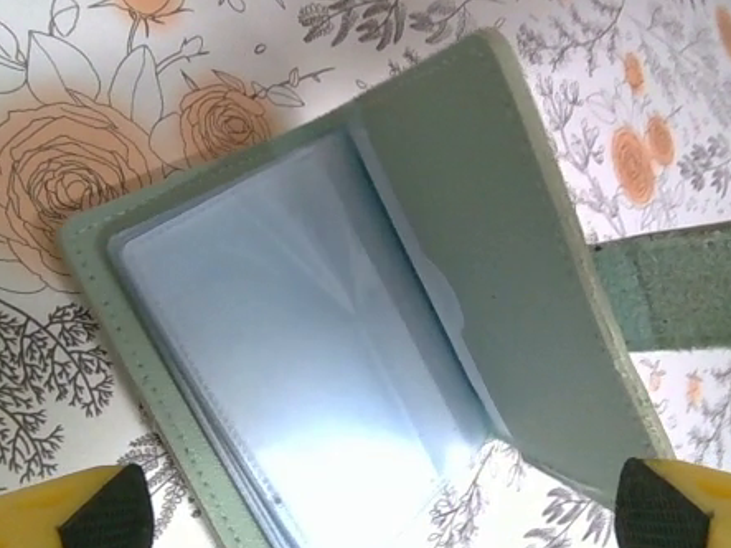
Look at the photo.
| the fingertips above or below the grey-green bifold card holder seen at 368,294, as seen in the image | Below. |
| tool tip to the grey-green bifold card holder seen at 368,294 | 0.068 m. |
